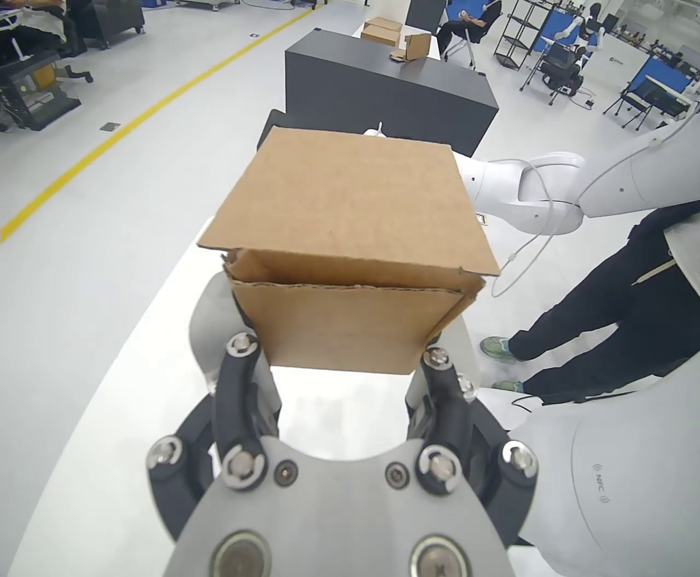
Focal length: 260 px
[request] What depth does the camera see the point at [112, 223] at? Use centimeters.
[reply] 141.9 cm.
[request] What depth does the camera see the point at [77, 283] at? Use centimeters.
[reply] 120.1 cm.
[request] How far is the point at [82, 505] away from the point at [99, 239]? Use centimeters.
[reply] 148.4 cm.
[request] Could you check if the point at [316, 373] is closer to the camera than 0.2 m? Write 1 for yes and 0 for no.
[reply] 0
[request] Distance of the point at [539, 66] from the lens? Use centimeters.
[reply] 419.1 cm.
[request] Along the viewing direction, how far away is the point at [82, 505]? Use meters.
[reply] 0.353 m.
